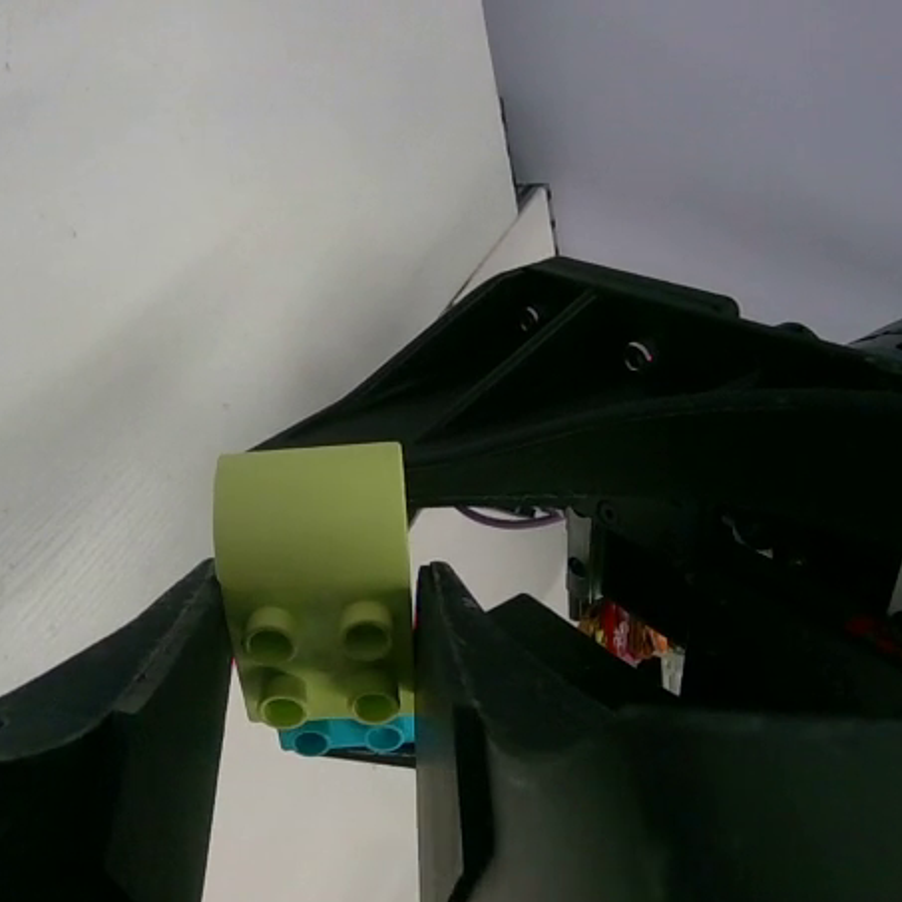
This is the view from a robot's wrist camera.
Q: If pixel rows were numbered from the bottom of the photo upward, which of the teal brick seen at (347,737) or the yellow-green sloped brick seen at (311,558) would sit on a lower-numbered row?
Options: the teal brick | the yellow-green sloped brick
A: the teal brick
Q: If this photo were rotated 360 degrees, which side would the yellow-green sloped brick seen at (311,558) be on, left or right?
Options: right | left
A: left
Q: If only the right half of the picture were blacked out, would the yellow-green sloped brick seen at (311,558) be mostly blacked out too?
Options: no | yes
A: no
